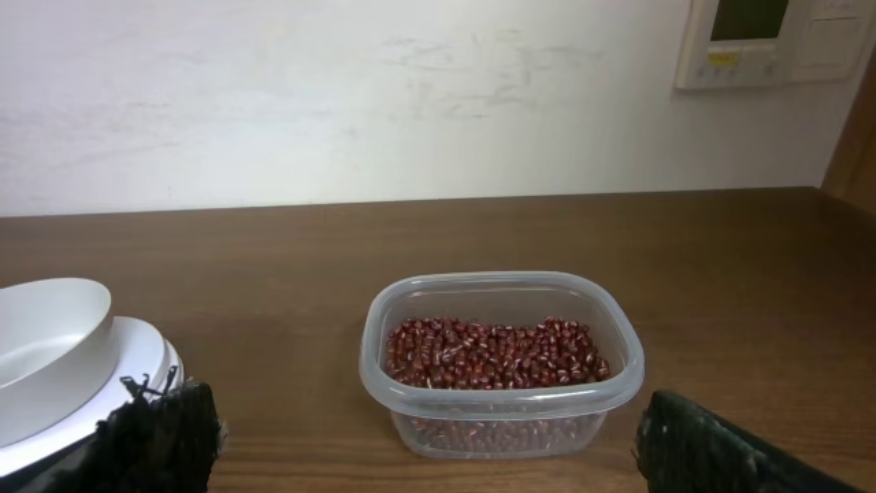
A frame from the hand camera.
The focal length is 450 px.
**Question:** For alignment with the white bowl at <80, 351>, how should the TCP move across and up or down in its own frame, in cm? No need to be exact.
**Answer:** Left 20 centimeters / down 9 centimeters.

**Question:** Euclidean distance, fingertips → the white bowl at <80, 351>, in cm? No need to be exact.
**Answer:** Approx. 26 centimeters.

